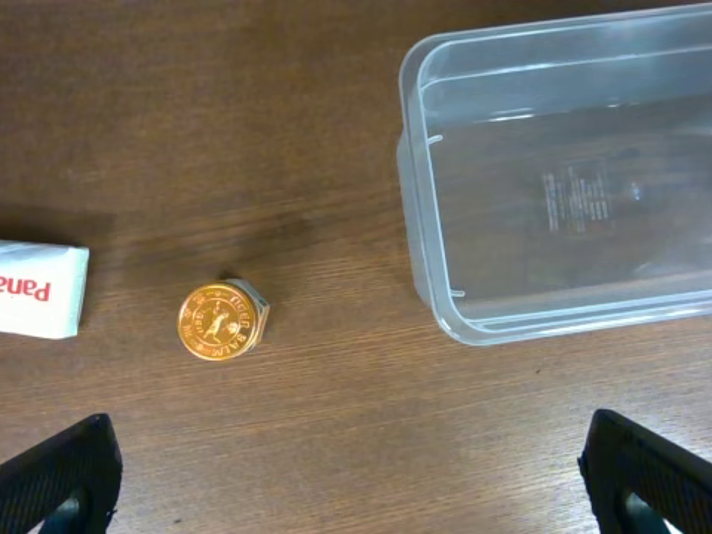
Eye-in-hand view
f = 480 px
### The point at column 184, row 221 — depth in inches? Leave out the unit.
11.5

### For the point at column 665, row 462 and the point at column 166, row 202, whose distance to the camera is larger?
point at column 166, row 202

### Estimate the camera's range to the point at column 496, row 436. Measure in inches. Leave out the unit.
11.6

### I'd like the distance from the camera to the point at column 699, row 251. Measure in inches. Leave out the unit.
12.1

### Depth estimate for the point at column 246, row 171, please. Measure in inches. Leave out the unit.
11.7

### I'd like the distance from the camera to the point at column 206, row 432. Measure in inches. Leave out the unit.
11.3

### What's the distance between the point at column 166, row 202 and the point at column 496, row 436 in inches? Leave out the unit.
9.8

